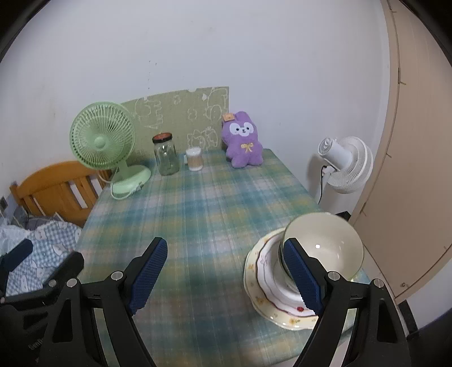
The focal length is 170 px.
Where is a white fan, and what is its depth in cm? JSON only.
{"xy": [349, 157], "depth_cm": 62.5}
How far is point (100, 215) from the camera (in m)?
0.445
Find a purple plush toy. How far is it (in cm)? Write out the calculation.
Location: (239, 133)
Edge pixels: (226, 144), (257, 136)
Apparent size = √((257 - 226)² + (144 - 136)²) = 32 px
Actual size ≈ 11.8 cm
Distance from the camera = focal length · actual size / apparent size = 170 · 11.8 / 32 = 62.7 cm
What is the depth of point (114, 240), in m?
0.376
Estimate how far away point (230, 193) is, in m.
0.510
